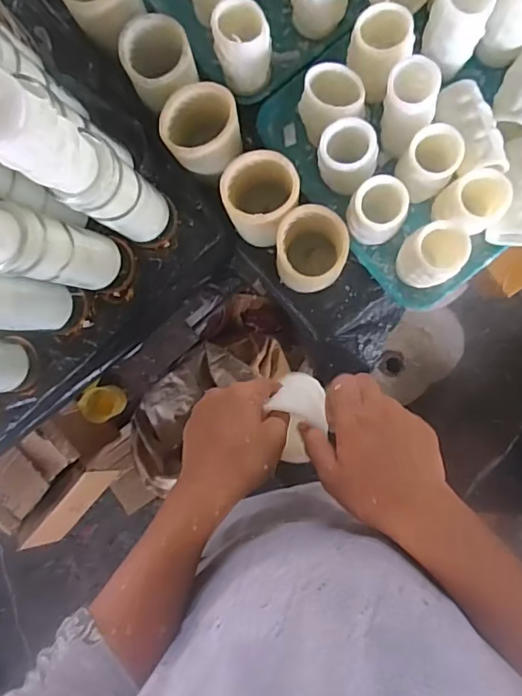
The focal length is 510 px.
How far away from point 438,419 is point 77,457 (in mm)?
864

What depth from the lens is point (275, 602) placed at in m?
0.340

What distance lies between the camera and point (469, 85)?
2.030 feet

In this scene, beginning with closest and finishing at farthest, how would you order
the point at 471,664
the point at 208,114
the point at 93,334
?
the point at 471,664 → the point at 208,114 → the point at 93,334

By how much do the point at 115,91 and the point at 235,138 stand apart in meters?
0.176

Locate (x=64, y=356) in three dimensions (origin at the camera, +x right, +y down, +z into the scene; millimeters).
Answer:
(-256, 11, 671)

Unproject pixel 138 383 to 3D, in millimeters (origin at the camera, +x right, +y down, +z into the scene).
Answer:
(-269, 77, 1133)

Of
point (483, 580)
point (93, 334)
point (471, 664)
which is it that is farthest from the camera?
point (93, 334)

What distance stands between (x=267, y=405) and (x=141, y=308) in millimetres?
275

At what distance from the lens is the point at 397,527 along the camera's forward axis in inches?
15.40

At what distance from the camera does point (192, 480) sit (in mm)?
424

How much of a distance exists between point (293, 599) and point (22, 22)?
0.754 metres

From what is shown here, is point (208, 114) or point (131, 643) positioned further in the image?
point (208, 114)

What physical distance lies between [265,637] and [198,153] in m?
0.500

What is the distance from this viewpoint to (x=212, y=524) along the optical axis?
406 millimetres

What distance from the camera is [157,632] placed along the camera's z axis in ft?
1.218

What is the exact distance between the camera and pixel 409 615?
327mm

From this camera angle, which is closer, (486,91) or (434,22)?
(434,22)

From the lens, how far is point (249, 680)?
0.275m

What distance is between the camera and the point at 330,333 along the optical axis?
0.686 metres

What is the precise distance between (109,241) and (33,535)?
60.9 centimetres

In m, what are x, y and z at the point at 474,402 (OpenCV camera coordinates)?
(0.547, 0.139, 1.321)
